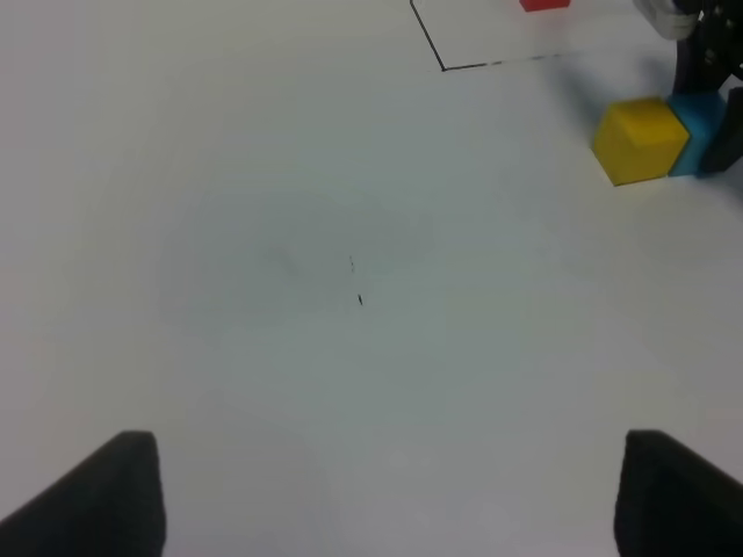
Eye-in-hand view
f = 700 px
Is a right pan the correct fix for the yellow block at <641, 138> being off-centre?
yes
If the camera rolled a half turn around its lens axis, which side of the image would the yellow block at <641, 138> be on, left or right?
left
